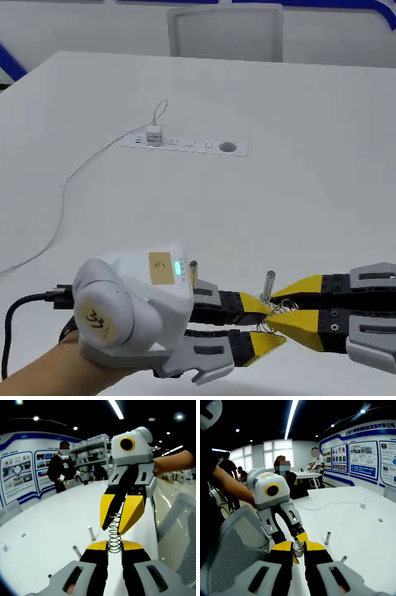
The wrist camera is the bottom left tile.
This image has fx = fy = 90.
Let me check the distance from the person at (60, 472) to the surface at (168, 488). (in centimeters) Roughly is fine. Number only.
414

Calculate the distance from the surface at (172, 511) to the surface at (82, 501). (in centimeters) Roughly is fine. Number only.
61

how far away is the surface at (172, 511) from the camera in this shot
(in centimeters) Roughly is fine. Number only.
20

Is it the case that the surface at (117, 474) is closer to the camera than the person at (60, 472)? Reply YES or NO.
YES

